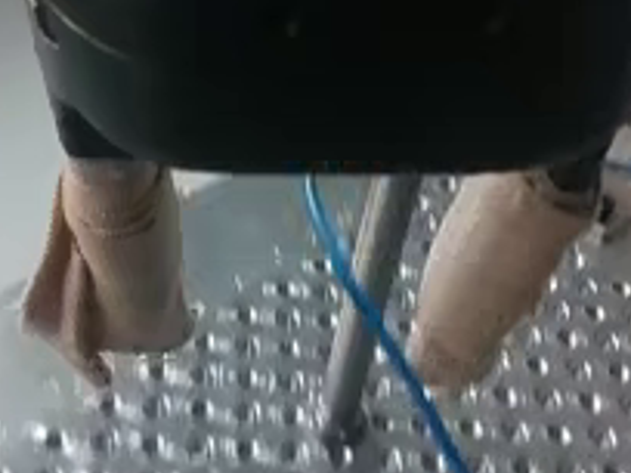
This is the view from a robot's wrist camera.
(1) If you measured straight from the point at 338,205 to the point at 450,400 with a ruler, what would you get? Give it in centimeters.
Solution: That's roughly 10.1 cm.
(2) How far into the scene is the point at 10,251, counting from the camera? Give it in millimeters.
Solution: The camera is 330 mm from the point at 10,251.
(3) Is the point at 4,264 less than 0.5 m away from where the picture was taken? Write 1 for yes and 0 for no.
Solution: 1
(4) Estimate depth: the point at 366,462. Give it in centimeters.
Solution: Its depth is about 28.2 cm.
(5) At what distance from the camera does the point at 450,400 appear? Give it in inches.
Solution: Roughly 12.1 in.
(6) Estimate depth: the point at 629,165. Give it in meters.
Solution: 0.422 m from the camera.
